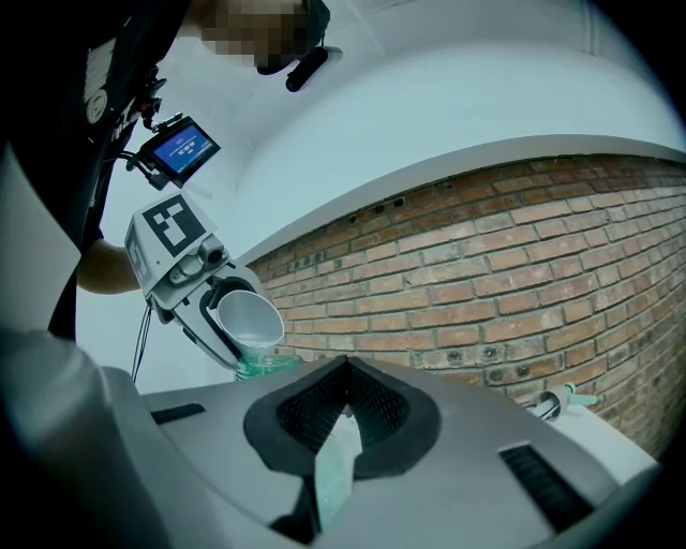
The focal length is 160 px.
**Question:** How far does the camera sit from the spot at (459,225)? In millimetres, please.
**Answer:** 424 mm

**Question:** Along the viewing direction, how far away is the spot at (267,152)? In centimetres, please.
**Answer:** 119.6 cm

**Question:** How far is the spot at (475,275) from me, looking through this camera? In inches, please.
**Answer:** 14.7 in

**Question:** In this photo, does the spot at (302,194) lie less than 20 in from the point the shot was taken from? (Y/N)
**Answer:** N

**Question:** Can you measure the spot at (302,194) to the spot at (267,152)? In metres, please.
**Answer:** 1.114 m

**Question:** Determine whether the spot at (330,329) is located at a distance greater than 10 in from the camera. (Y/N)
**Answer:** Y

